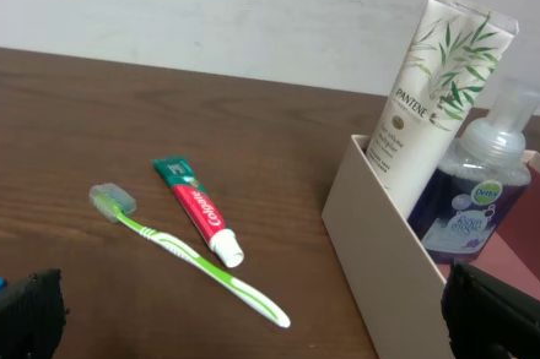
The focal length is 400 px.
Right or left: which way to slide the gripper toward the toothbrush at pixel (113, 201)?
left

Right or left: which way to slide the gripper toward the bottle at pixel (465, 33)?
right

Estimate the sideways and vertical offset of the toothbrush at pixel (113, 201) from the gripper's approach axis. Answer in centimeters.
10.8 cm to the left, then 11.2 cm down

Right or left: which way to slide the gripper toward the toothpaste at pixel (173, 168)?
left

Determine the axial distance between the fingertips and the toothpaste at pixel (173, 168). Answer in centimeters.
approx. 25.7 cm

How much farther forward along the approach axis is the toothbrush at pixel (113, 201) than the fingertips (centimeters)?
approx. 20.1 cm

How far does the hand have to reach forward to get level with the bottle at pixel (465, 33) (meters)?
approx. 0.173 m

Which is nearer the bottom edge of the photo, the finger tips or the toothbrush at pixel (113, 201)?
the finger tips

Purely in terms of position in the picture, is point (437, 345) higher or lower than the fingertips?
lower

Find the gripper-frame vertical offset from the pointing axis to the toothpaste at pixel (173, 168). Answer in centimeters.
11.3 cm down

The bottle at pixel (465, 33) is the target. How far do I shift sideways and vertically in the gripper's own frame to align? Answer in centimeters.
13.3 cm to the right, then 2.8 cm up

